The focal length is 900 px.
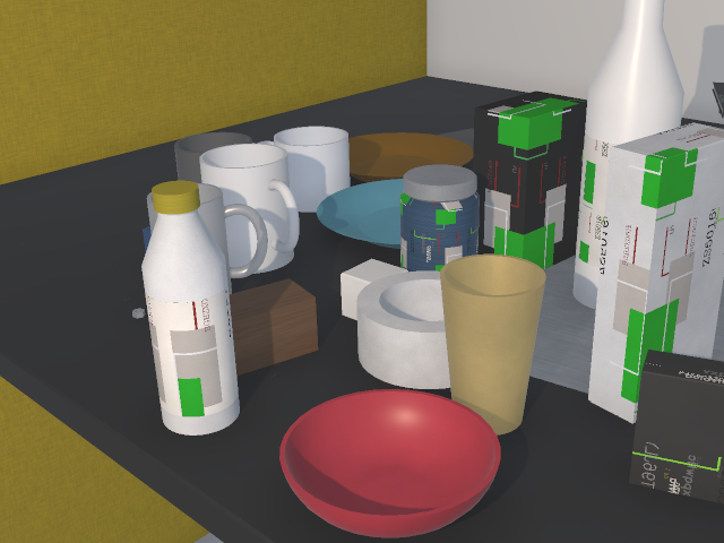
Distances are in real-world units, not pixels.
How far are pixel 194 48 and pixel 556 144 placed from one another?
68.7 centimetres

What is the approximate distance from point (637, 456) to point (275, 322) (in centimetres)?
29.0

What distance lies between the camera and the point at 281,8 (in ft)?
4.646

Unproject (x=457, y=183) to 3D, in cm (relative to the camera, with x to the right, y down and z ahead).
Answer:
(8.1, -7.4, 76.2)

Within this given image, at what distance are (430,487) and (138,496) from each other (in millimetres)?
1025

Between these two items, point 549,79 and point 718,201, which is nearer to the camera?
point 718,201

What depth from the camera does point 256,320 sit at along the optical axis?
693 millimetres

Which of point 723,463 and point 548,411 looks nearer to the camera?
point 723,463

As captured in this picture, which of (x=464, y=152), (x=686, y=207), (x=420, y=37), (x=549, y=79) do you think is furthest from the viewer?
(x=420, y=37)

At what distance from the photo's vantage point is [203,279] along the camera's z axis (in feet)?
1.921

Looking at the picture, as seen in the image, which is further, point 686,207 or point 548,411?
point 548,411

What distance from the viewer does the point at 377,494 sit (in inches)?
21.88

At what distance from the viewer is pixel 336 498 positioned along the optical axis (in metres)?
0.554

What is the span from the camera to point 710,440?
0.531 m

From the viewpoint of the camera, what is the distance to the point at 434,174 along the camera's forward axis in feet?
2.580

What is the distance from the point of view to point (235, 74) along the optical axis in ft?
4.550

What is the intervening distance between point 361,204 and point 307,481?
518 millimetres

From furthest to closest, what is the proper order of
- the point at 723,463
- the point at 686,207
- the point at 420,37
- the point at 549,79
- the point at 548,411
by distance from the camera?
the point at 420,37 > the point at 549,79 > the point at 548,411 > the point at 686,207 > the point at 723,463

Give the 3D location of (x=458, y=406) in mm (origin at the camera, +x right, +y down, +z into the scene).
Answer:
(63, 87, 582)

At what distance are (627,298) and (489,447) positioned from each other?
0.464ft

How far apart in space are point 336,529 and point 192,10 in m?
0.961

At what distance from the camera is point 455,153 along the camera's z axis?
118.5 centimetres

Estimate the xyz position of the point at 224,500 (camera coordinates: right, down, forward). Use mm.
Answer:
(-86, 143, 561)
